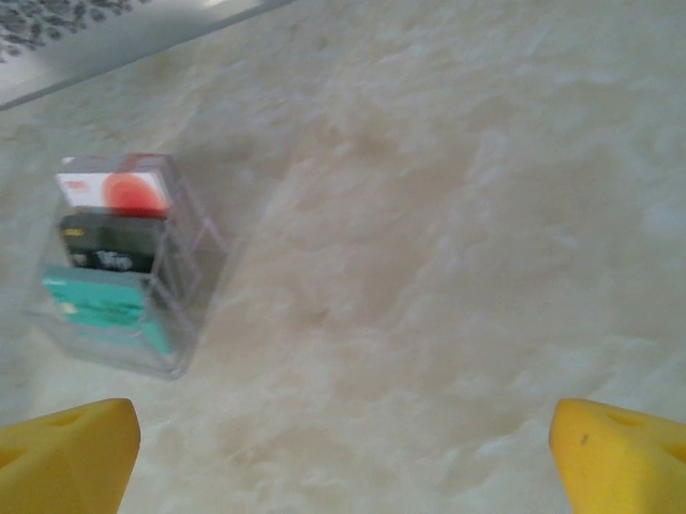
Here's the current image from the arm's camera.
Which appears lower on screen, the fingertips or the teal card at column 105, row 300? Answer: The fingertips.
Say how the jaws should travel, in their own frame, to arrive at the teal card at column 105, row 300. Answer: Left 14.7 centimeters; down 6.2 centimeters; forward 15.4 centimeters.
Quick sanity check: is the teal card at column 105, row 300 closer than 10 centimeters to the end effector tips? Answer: Nope.
